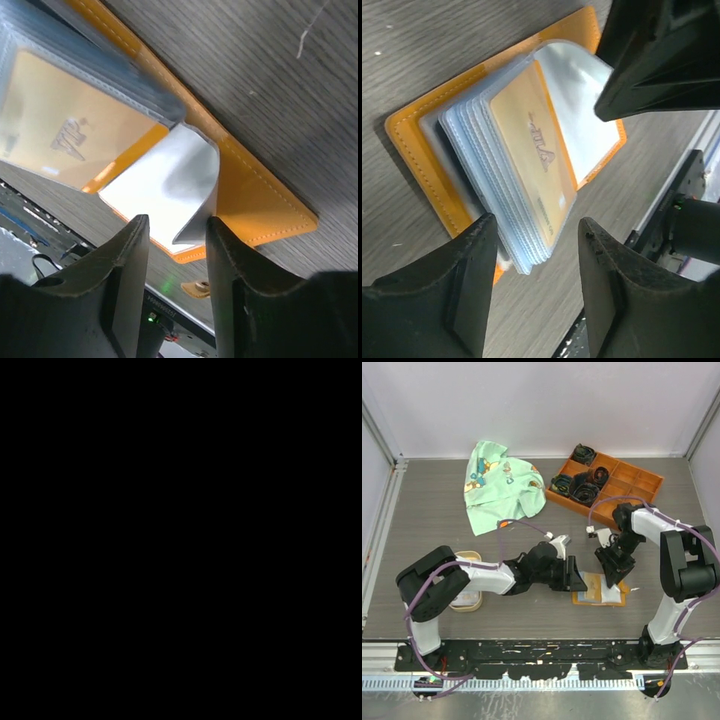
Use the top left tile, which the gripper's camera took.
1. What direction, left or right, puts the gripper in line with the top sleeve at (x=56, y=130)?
Left
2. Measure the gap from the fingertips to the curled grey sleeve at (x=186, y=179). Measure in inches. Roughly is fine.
Around 1 inch
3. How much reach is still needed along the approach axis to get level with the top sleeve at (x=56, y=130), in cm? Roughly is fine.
Around 2 centimetres
